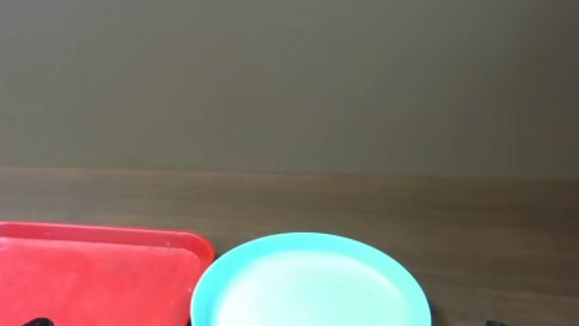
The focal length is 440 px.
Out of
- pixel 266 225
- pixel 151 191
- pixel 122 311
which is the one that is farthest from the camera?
pixel 151 191

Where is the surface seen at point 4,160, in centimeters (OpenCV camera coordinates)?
(-45.7, -0.4, 67.0)

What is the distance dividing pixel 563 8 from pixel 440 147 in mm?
207

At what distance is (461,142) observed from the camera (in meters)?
0.589

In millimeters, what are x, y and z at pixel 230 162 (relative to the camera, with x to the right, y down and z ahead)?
(-87, -1, 632)

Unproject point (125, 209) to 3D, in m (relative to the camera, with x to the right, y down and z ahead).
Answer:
(-0.206, 0.058, 0.531)

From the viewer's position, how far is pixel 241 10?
0.547 m

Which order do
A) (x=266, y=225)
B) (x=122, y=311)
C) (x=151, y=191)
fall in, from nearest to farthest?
(x=122, y=311) → (x=266, y=225) → (x=151, y=191)

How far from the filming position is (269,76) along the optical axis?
57.7 centimetres

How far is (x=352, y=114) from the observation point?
58.7 centimetres

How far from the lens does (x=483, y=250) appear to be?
449 mm

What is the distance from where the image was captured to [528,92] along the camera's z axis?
0.557m

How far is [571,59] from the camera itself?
537 millimetres

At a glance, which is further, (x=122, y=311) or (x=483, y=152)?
(x=483, y=152)

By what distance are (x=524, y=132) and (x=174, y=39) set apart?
0.472 meters

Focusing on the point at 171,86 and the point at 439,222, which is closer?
the point at 439,222

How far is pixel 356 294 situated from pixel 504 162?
34.3cm

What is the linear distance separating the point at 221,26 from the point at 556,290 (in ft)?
1.524

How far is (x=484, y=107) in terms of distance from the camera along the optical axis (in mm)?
569

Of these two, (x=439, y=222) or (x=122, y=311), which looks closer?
(x=122, y=311)

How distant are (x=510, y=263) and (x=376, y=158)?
23.0 cm

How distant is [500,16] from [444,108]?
0.400 ft

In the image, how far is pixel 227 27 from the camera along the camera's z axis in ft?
1.826
